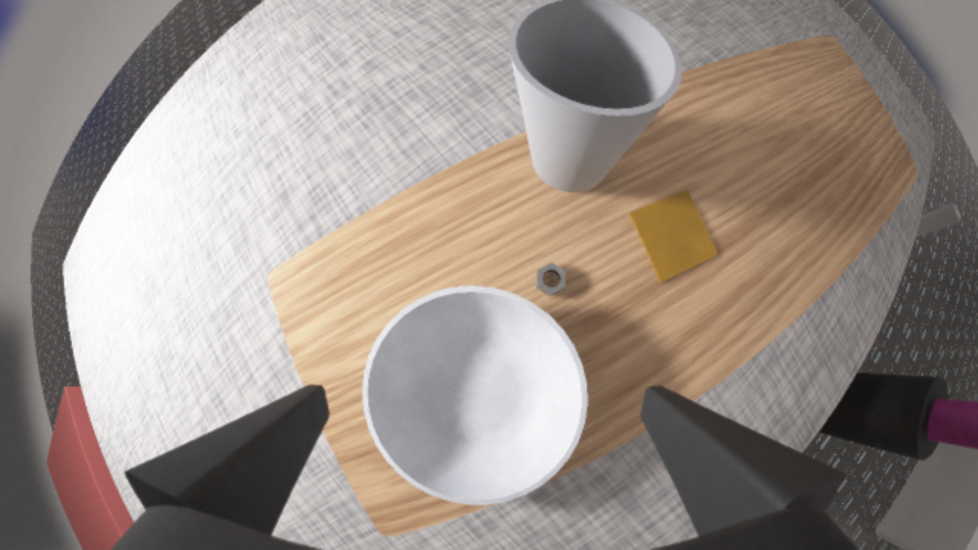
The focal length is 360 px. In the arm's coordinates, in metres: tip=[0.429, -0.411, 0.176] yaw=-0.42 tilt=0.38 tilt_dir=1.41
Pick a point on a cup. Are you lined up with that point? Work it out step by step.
Cup: pixel (593, 72)
Spot straight below the gripper: (502, 372)
Error right in the picture: about 0.053 m
Error up in the picture: about 0.159 m
Picture right, in the arm's axes = (cos(yaw), sin(yaw)) = (cos(-0.42), sin(-0.42)) = (0.913, -0.408)
Picture up, in the arm's axes = (-sin(yaw), cos(yaw)) = (0.408, 0.913)
Move = error right * picture right + error up * picture up = 0.053 * (0.913, -0.408) + 0.159 * (0.408, 0.913) = (0.113, 0.124) m
Target = tip + move = (0.429, -0.411) + (0.113, 0.124) = (0.542, -0.287) m
Distance to move = sqrt(0.113^2 + 0.124^2) = 0.168 m
Lined up (within 0.02 m)? 0.168 >= 0.02, so no
